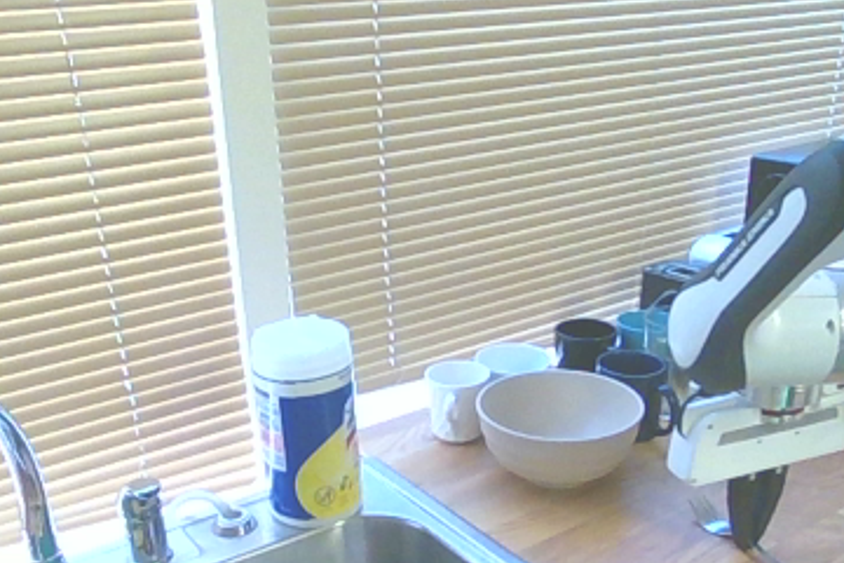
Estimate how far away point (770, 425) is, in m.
0.866
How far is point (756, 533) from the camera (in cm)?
93.5
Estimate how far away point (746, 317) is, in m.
0.673
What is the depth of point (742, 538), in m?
0.921
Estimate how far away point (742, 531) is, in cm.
91.7
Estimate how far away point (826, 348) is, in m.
0.707
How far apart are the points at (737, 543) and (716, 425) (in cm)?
16.5
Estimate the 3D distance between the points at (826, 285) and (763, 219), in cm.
12.3
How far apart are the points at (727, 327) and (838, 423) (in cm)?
29.2
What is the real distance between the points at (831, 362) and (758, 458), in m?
0.184
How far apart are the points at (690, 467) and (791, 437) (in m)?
0.113
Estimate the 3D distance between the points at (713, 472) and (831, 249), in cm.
31.8
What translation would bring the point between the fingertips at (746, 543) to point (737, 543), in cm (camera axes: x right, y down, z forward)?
-1.3, -0.1, -0.9
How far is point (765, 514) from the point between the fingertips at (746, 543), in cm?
4.1
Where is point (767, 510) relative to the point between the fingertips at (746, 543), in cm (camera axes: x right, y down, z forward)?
1.0, -3.7, -2.5
